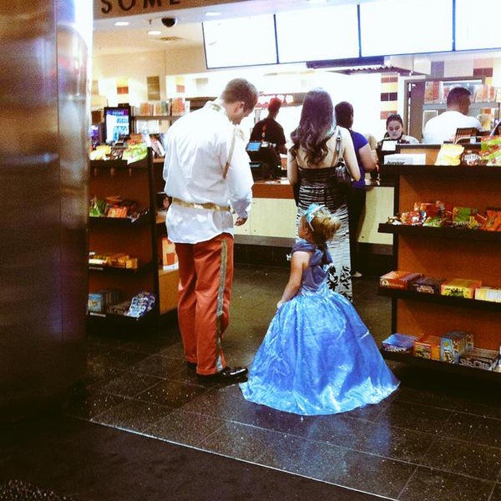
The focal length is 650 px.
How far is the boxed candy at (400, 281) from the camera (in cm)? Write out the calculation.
Edges: (380, 277), (418, 278)
True span ≈ 23.5 cm
Span in the image = √((418 − 380)² + (278 − 277)²) = 38 px
Depth = focal length × true span ÷ span in the image = 650 × 23.5 ÷ 38 = 402.0 cm
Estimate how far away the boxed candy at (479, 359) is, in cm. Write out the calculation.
Edges: (460, 357), (497, 363)
True span ≈ 22.6 cm
Span in the image = √((497 − 460)² + (363 − 357)²) = 37 px
Depth = focal length × true span ÷ span in the image = 650 × 22.6 ÷ 37 = 397.0 cm
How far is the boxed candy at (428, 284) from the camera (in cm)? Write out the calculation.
Edges: (412, 282), (440, 287)
True span ≈ 17.1 cm
Span in the image = √((440 − 412)² + (287 − 282)²) = 28 px
Depth = focal length × true span ÷ span in the image = 650 × 17.1 ÷ 28 = 397.0 cm
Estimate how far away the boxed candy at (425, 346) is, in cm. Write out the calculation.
Edges: (413, 347), (440, 347)
True span ≈ 16.6 cm
Span in the image = 440 − 413 = 27 px
Depth = focal length × true span ÷ span in the image = 650 × 16.6 ÷ 27 = 399.6 cm
